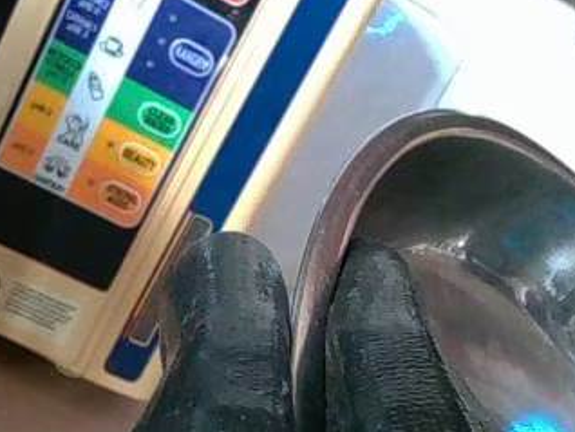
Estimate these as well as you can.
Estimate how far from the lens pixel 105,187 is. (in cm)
31.7
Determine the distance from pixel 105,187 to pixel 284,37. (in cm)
10.1
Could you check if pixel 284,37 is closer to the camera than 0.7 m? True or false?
True
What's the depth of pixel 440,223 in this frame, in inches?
6.8
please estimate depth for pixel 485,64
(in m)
0.506
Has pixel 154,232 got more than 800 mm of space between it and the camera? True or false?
False
